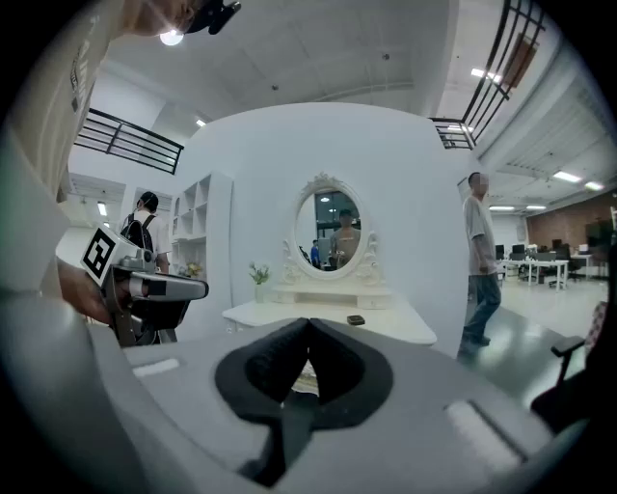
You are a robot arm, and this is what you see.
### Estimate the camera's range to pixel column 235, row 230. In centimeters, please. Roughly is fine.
Approximately 131 cm.

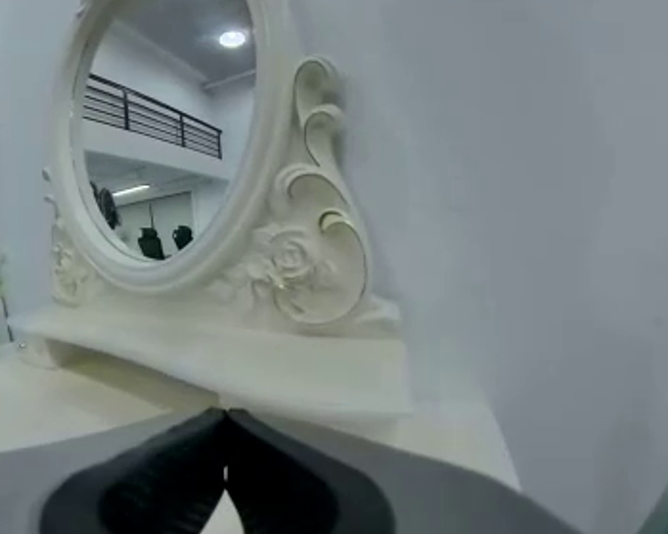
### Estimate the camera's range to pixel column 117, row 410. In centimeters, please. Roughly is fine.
Approximately 29 cm.

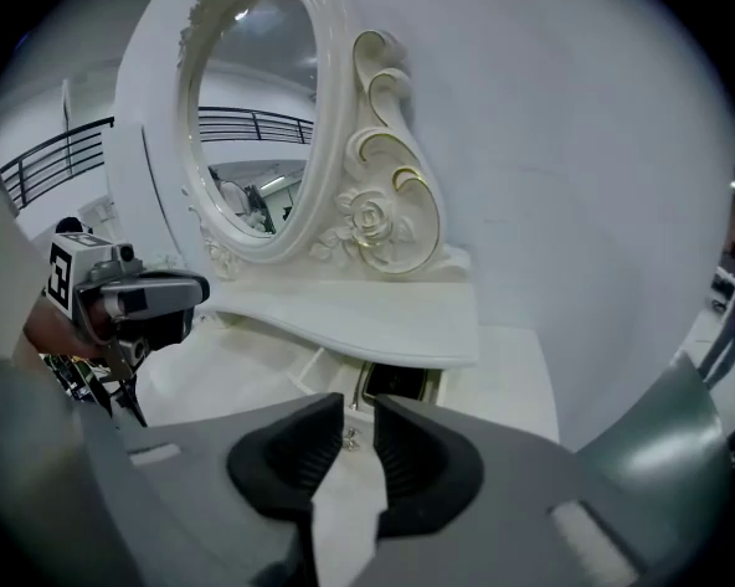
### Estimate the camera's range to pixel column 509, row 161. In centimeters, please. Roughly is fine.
Approximately 17 cm.

